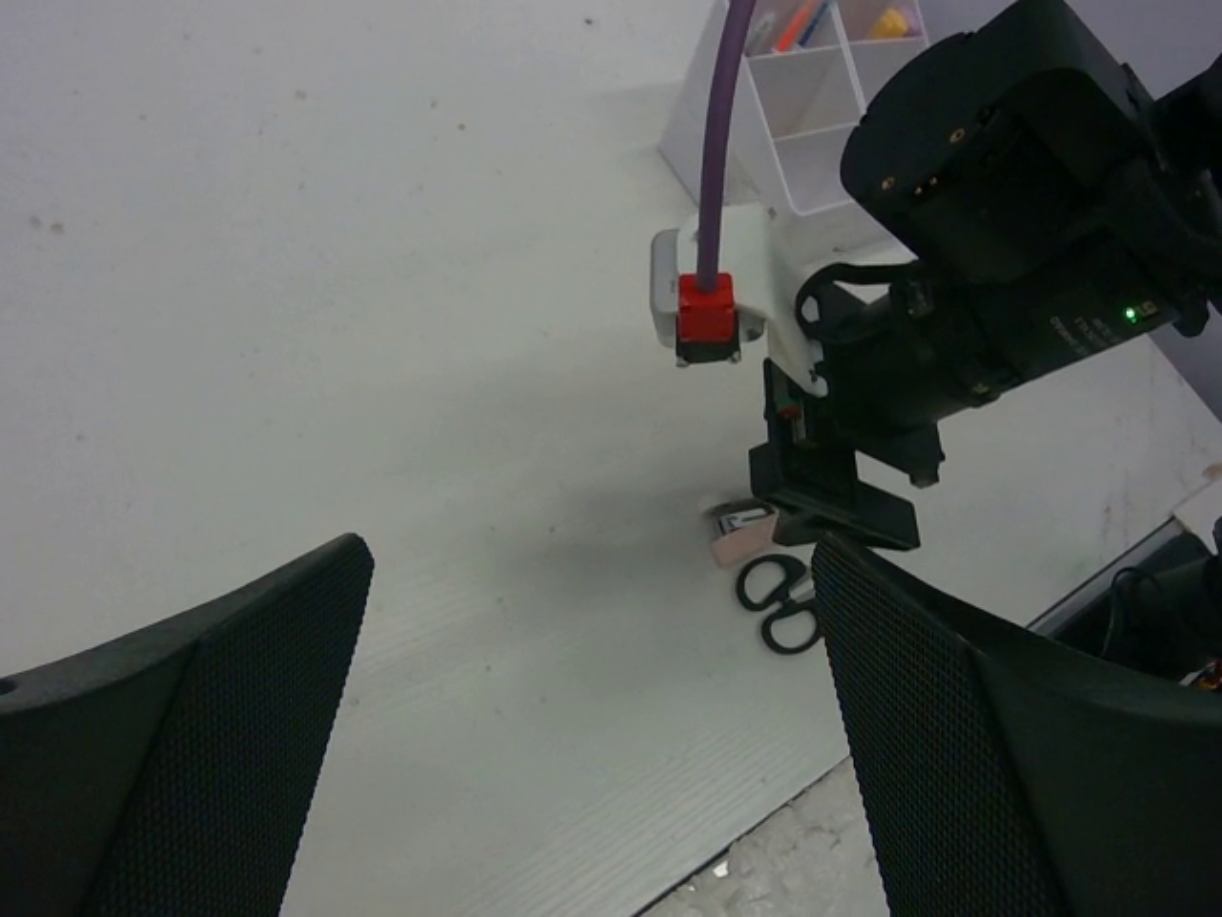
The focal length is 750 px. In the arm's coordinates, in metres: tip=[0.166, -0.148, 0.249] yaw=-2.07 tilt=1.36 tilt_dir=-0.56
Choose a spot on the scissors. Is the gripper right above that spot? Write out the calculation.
Scissors: at (795, 572)
Spot straight below the gripper: (455, 754)
Offset right in the image ≈ 0.192 m
Offset up in the image ≈ 0.110 m
Image right, in the arm's axes = (cos(yaw), sin(yaw)) = (cos(-2.07), sin(-2.07)) = (-0.479, -0.878)
Image up, in the arm's axes = (-sin(yaw), cos(yaw)) = (0.878, -0.479)
Move = offset right × image right + offset up × image up = 0.192 × (-0.479, -0.878) + 0.110 × (0.878, -0.479) = (0.005, -0.221) m
New position = tip + move = (0.166, -0.148) + (0.005, -0.221) = (0.171, -0.369) m
Length of the move = √(0.005² + (-0.221)²) = 0.221 m
Lined up (within 0.02 m)? 0.221 ≥ 0.02, so no
